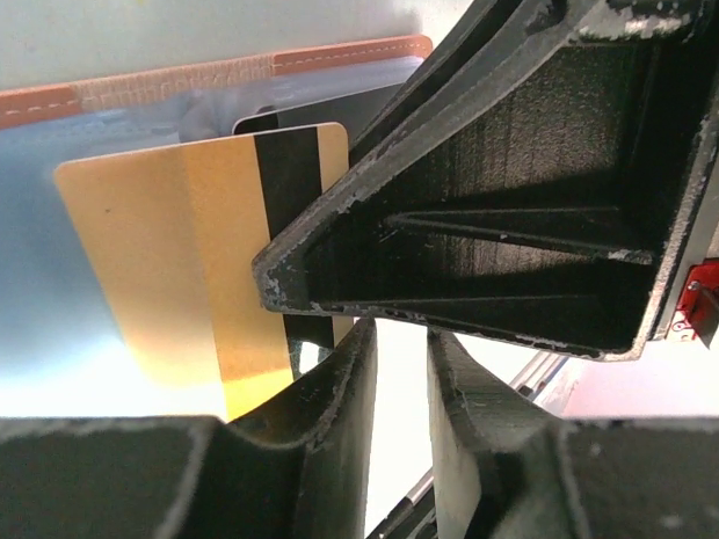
Find the distance between the gold card located at (183, 239) and the camera. Measure in cm. Answer in a sentence.
Answer: Its depth is about 10.7 centimetres.
What's the range from the camera to pixel (361, 406) in cm? Tell me briefly.
Answer: 9.5 centimetres, roughly.
Now determine: pixel (545, 480) or pixel (573, 282), which is farther from the camera? Tell me briefly.
Answer: Farther: pixel (573, 282)
For this image, is pixel (176, 333) less than 23 centimetres away from the camera?
Answer: yes
depth of pixel (535, 272)
Measure in cm. Answer in a sentence.
Answer: It's about 10.1 centimetres away.
What is the direct line distance between the gold card located at (183, 239) and pixel (535, 272) in cm? Tell me briefly.
Answer: Best guess: 7.4 centimetres.
Say the depth of pixel (376, 267). Measure in cm. Answer in a sentence.
Answer: The depth is 10.6 centimetres.
Now find how far pixel (44, 57) is from pixel (545, 480). Measure in cm. Answer in a sentence.
Answer: It's about 10.0 centimetres.
